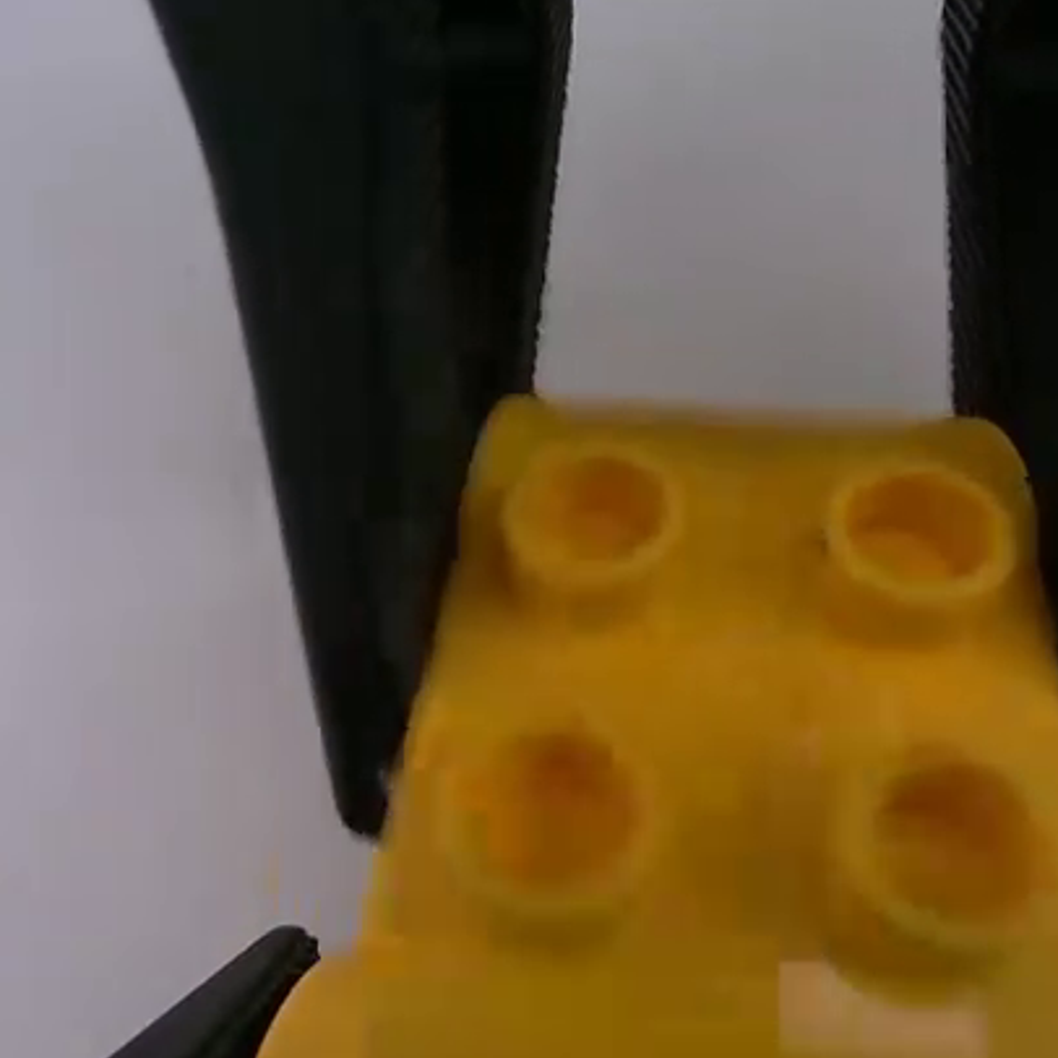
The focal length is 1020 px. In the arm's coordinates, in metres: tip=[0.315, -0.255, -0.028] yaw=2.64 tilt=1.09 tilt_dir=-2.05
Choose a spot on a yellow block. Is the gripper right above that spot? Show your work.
Yellow block: at (736, 939)
Spot straight below the gripper: (640, 981)
Offset right in the image: about 0.008 m
Offset up in the image: about -0.013 m, after correcting for the viewing angle (in raw pixels, the point is above the landing spot)
Image right, in the arm's axes = (cos(yaw), sin(yaw)) = (cos(2.64), sin(2.64)) = (-0.877, 0.481)
Image up, in the arm's axes = (-sin(yaw), cos(yaw)) = (-0.481, -0.877)
Move = offset right * image right + offset up * image up = 0.008 * (-0.877, 0.481) + (-0.013) * (-0.481, -0.877) = (-0.001, 0.015) m
Target = tip + move = (0.315, -0.255) + (-0.001, 0.015) = (0.314, -0.240) m
Length of the move = sqrt((-0.001)^2 + 0.015^2) = 0.015 m
Lined up (within 0.02 m)? 0.015 < 0.02, so yes
